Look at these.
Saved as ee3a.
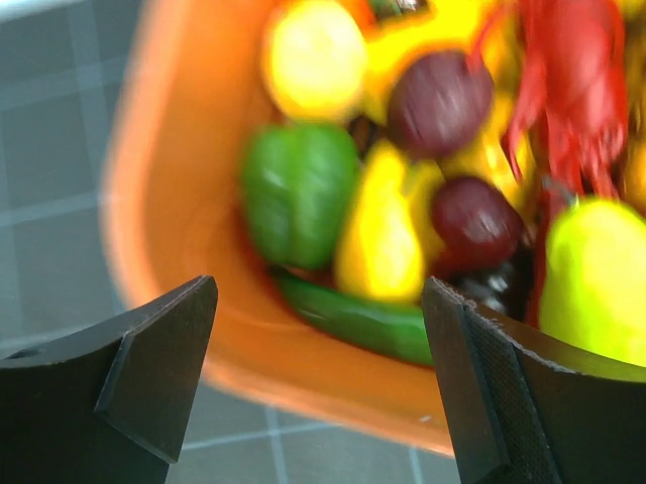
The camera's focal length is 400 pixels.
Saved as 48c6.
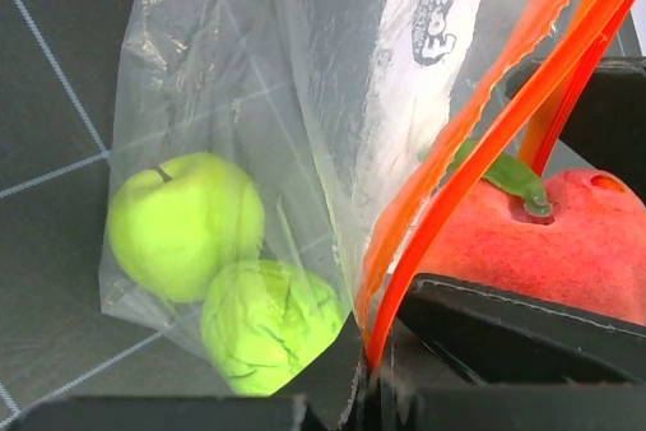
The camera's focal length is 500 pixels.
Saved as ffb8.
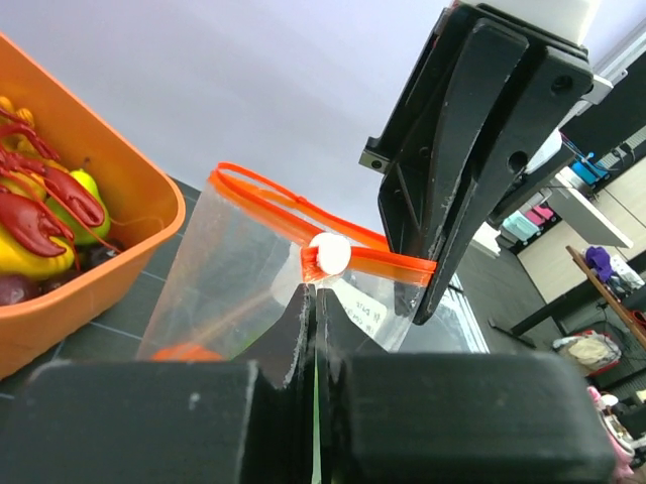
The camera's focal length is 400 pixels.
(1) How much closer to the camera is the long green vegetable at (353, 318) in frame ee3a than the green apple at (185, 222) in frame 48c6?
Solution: 7.8 cm
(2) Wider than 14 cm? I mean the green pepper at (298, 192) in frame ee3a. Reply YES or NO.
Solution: NO
